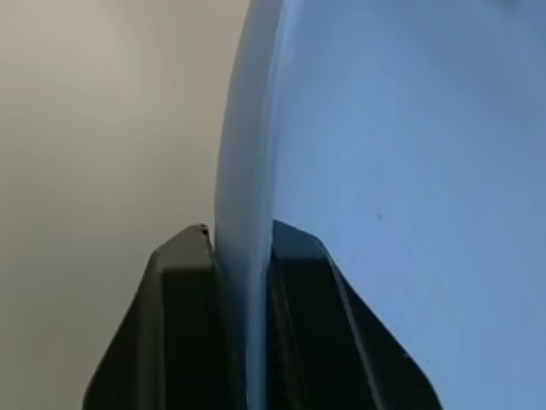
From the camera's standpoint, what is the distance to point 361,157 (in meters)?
0.125

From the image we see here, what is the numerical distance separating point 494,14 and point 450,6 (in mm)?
16

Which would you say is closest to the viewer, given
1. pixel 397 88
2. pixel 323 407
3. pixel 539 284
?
pixel 323 407

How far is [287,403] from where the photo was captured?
0.068 m

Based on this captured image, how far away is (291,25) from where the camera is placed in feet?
0.262

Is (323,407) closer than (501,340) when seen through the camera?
Yes

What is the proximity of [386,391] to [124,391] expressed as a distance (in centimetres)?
2.5

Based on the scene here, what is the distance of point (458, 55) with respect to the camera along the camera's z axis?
0.147 meters

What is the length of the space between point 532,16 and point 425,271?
0.068 metres

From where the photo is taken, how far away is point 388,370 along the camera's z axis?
7.2cm

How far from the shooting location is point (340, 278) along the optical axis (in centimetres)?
7.8

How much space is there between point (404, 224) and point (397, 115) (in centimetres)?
2.0

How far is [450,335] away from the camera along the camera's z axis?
146mm

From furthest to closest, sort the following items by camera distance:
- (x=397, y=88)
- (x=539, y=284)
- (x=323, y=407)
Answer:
(x=539, y=284), (x=397, y=88), (x=323, y=407)

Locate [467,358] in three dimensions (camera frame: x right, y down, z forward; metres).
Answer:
(0.039, 0.031, 0.151)

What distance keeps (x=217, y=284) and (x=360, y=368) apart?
0.055ft

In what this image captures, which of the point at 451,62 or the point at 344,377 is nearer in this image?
the point at 344,377

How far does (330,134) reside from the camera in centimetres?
11.9

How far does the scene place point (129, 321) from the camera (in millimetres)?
72

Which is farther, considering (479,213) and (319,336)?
(479,213)

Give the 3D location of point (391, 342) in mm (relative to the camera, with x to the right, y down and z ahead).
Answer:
(12, 14, 74)

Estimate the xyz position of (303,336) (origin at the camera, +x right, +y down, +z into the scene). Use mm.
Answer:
(3, 13, 71)

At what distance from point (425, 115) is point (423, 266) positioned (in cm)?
2.9
